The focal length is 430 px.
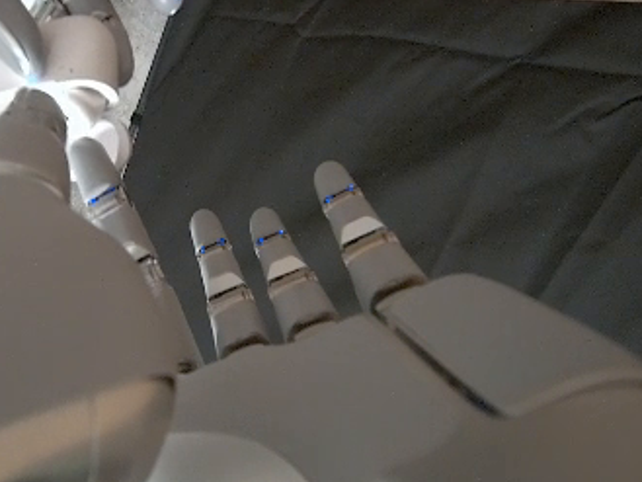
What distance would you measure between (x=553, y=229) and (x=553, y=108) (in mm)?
101

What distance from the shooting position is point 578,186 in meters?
0.457

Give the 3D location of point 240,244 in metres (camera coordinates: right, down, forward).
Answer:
(-0.125, 0.005, 0.660)

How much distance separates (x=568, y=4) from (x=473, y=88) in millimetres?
90

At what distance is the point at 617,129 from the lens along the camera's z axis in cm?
44.5

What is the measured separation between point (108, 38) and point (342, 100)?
0.457 metres

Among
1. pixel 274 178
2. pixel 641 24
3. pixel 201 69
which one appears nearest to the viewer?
pixel 641 24

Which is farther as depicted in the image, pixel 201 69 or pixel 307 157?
pixel 201 69

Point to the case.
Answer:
(47,86)

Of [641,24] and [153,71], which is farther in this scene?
[153,71]

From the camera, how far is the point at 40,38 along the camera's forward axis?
0.430ft

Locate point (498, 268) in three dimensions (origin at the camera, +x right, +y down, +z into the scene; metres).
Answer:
(0.161, 0.025, 0.484)

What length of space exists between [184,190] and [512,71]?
489 millimetres

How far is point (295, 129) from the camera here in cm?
61.5

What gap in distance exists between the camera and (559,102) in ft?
1.531

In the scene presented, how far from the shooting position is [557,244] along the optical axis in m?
0.463

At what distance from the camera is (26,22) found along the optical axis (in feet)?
0.417

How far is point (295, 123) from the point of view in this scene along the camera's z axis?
61.5 cm
